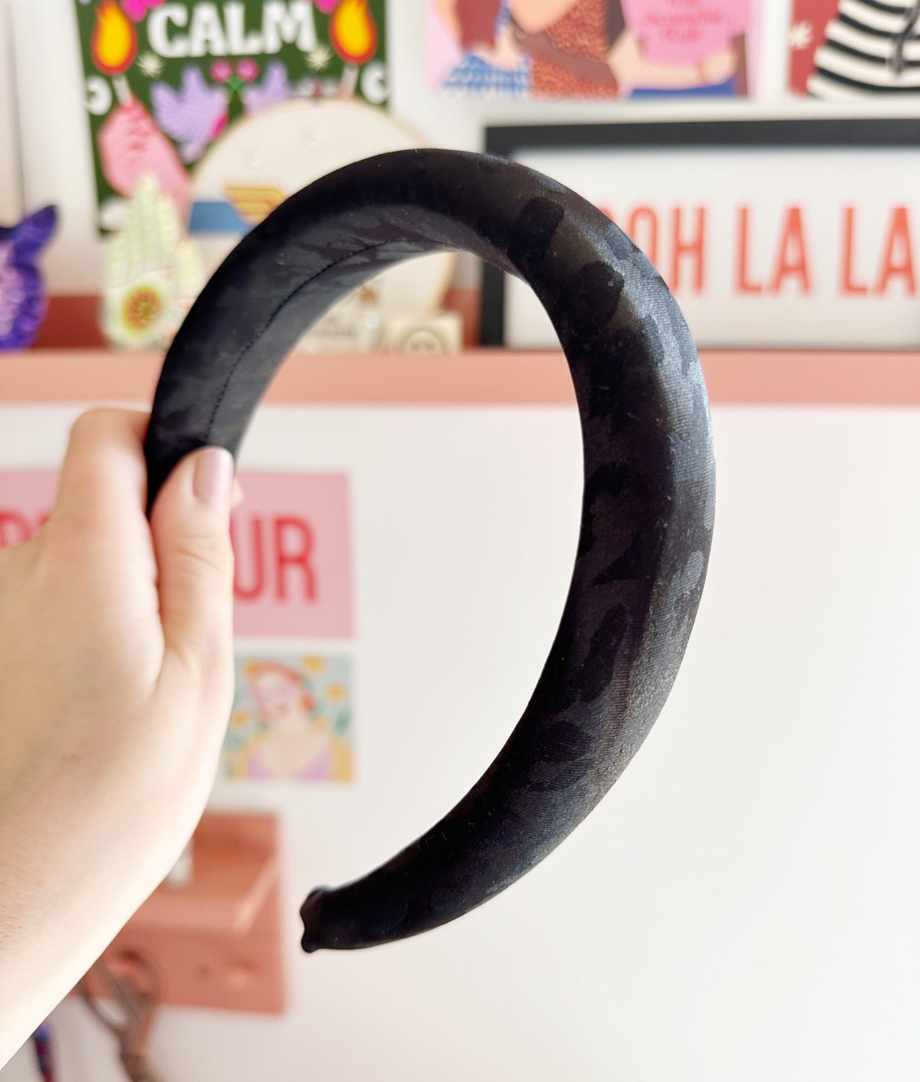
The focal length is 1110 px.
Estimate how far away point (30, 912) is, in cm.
35.2
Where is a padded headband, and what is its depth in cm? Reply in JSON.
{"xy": [617, 486], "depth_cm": 27.8}
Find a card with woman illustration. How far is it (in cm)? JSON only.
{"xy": [291, 718], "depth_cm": 72.6}
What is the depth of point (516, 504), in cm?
65.6
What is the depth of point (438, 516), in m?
0.667
